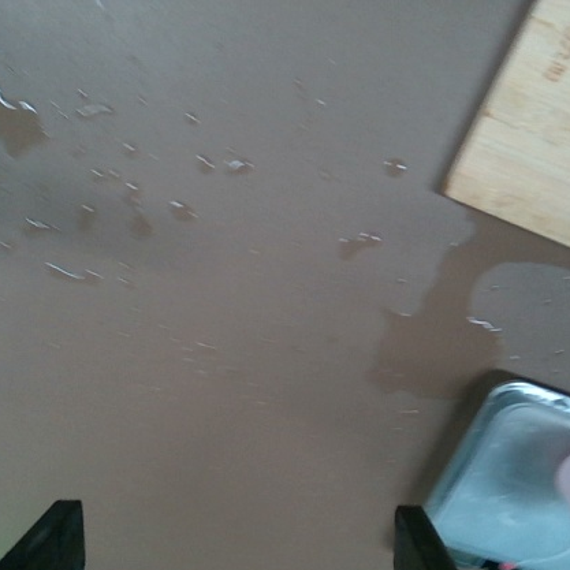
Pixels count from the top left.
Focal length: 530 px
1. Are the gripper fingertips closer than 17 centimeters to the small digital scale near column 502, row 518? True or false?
False
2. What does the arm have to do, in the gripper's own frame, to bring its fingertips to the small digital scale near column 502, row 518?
19.4 centimeters to the right; 10.9 centimeters down; 25.2 centimeters forward
